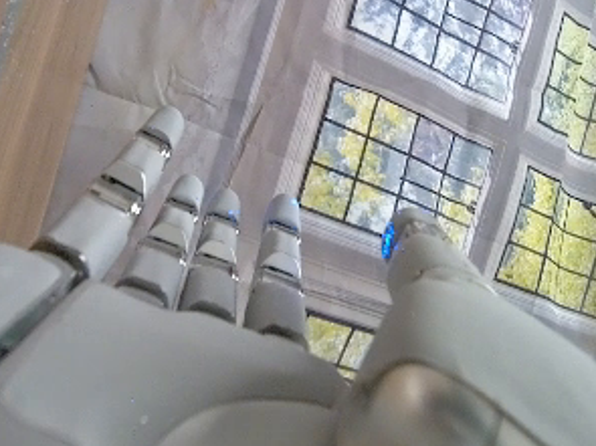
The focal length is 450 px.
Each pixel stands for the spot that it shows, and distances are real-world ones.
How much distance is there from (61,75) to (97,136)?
0.379 ft

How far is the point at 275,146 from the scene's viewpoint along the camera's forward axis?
56.6 cm

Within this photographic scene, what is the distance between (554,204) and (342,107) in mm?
378

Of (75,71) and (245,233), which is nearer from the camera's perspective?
(75,71)

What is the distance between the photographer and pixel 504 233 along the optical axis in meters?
0.699

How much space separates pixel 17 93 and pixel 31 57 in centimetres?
2.9

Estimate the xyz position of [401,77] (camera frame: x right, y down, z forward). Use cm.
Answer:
(13.4, -18.2, 62.2)

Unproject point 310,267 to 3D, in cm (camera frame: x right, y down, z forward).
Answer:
(1.2, 5.2, 58.8)

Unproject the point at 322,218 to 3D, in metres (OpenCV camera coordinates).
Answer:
(0.027, -0.006, 0.590)

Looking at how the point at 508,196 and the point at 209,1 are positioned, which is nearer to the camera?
the point at 209,1

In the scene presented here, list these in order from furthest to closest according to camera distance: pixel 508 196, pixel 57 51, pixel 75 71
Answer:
pixel 508 196 > pixel 75 71 > pixel 57 51

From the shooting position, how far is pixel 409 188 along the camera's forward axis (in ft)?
2.077

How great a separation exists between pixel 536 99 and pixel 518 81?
41 millimetres

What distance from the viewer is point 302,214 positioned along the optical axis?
0.581 metres

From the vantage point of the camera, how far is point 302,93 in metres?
0.575

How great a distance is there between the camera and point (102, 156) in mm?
509

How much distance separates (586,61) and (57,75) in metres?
0.809

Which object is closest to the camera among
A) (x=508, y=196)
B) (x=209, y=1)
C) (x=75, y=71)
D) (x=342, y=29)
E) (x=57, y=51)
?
(x=57, y=51)

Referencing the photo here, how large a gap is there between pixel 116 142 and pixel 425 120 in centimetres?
41.1

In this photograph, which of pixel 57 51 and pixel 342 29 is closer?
pixel 57 51

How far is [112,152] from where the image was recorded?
1.677ft

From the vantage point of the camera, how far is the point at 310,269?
1.930 feet

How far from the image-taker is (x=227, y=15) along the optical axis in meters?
0.547
